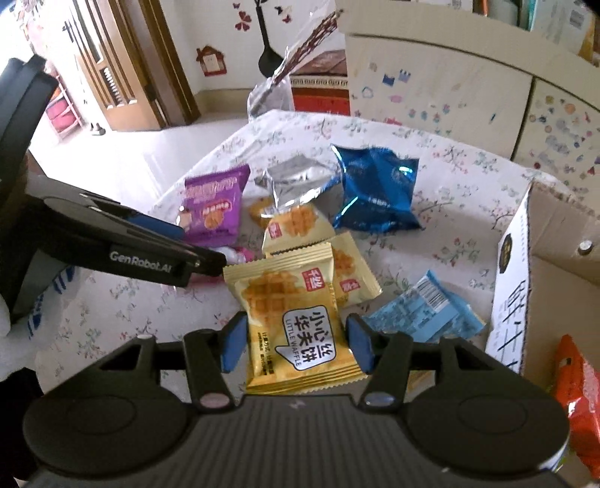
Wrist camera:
what depth is pixel (x=373, y=143) at
Answer in a sentence.
The camera is 359 mm from pixel (x=373, y=143).
Of pixel (x=232, y=192) and the yellow waffle packet located at (x=296, y=323), which has the smaller depth? Tell me briefly.
the yellow waffle packet located at (x=296, y=323)
Tell me how far it is between the yellow waffle packet located at (x=296, y=323) and the cardboard box located at (x=518, y=285). Tell me briefly.
About 157 mm apart.
whether pixel (x=202, y=388) is farther from the viewer than the cardboard box located at (x=518, y=285)
(Y/N)
N.
closest to cam between pixel (x=303, y=137) and pixel (x=155, y=157)? Tell me briefly.
Should be pixel (x=303, y=137).
How far off is pixel (x=114, y=44) from whoever took this picture? Tell me briefly.
Roughly 847 mm from the viewpoint.
